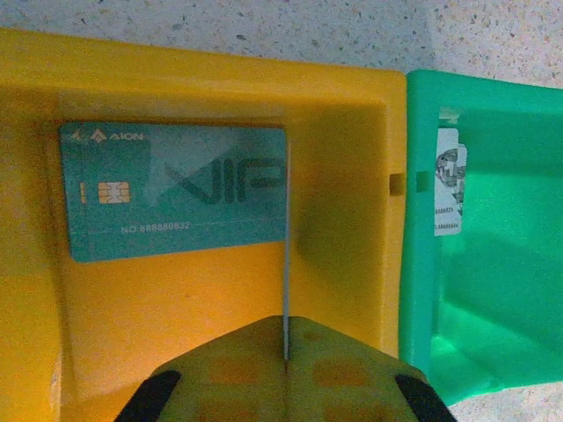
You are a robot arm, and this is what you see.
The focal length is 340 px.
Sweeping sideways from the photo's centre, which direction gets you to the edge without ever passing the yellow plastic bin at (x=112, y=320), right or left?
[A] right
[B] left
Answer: [A] right
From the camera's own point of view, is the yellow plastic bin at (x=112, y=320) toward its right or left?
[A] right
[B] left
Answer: [B] left
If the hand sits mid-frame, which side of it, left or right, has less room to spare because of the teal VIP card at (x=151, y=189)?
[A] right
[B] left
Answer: [B] left
